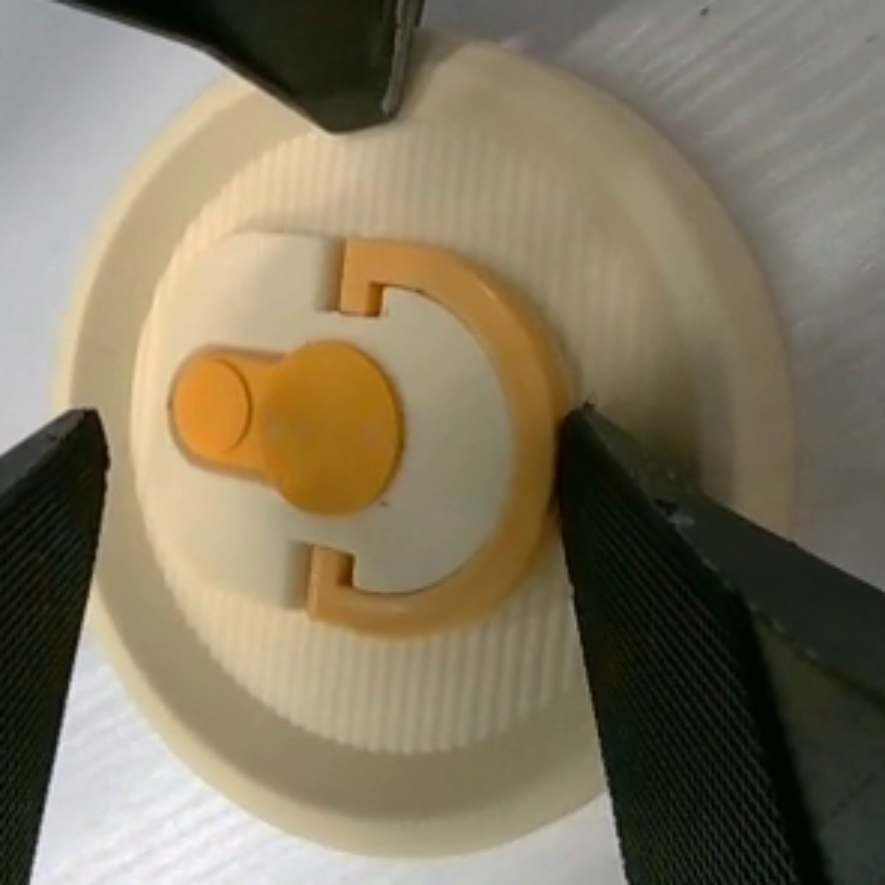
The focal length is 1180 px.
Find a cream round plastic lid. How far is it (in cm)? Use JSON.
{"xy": [333, 339], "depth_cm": 16.8}
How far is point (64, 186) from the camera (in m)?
0.223
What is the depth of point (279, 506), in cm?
17.0
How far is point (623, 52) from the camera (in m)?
0.161
